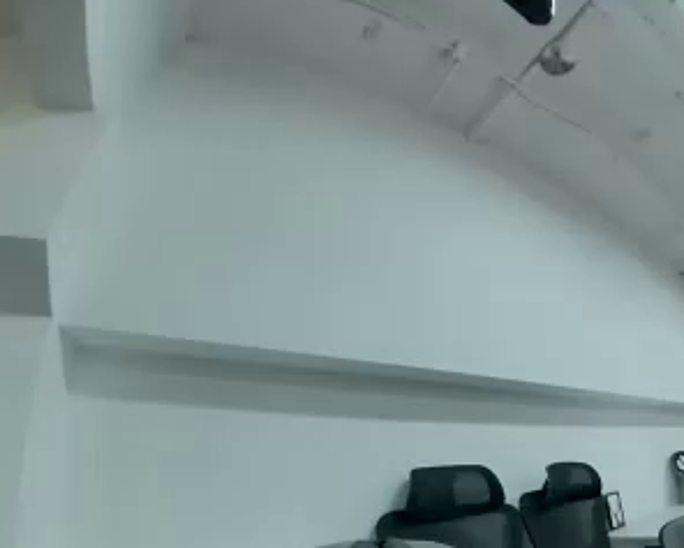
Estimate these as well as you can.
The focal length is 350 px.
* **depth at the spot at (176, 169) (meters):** 1.257
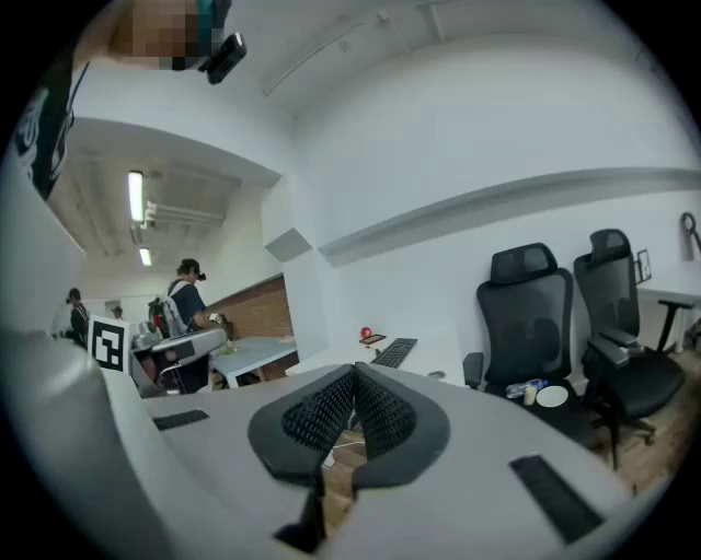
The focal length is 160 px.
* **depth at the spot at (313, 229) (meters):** 1.255
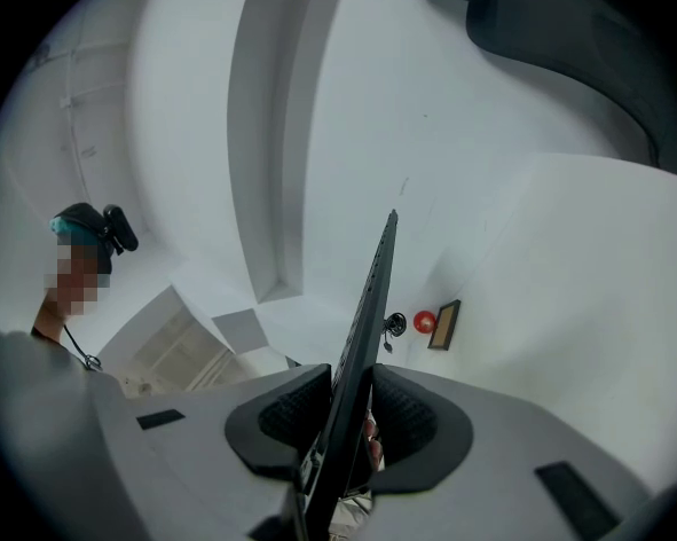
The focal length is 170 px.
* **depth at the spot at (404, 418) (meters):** 0.065
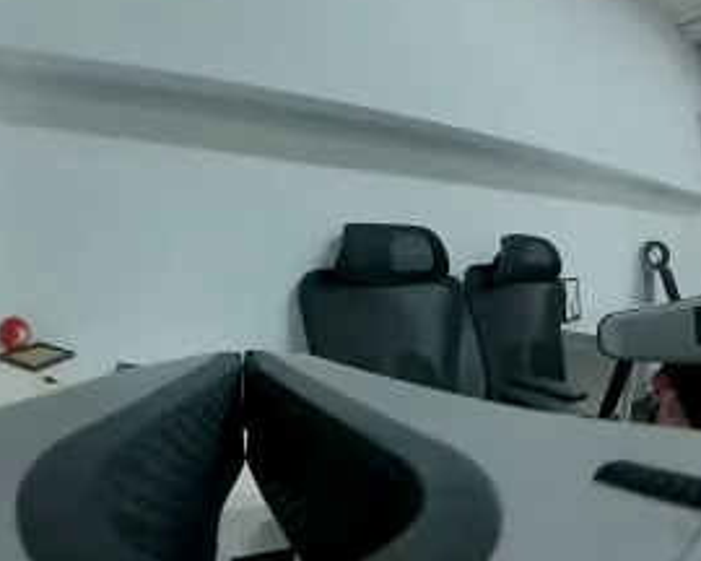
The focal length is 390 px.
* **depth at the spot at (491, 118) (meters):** 1.425
